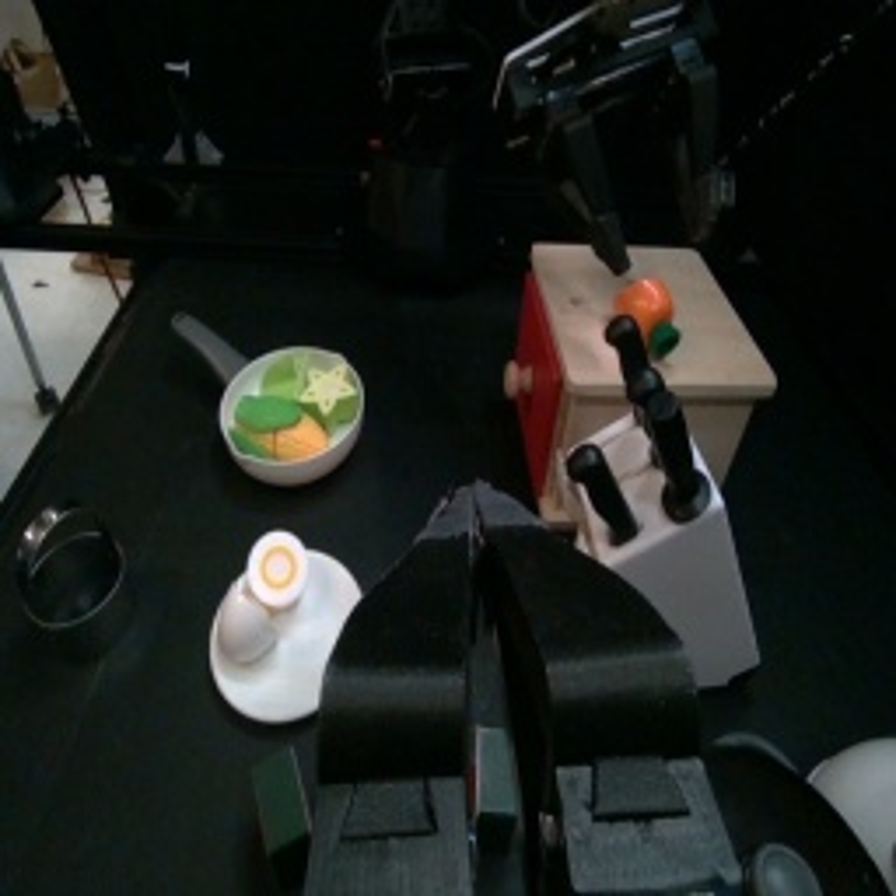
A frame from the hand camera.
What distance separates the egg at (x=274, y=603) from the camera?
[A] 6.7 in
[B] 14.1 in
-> [B] 14.1 in
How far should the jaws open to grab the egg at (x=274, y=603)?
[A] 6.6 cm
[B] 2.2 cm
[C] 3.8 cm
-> [C] 3.8 cm
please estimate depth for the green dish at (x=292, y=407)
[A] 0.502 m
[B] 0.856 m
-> [A] 0.502 m
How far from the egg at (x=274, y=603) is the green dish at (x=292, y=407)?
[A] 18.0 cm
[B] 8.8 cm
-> [A] 18.0 cm
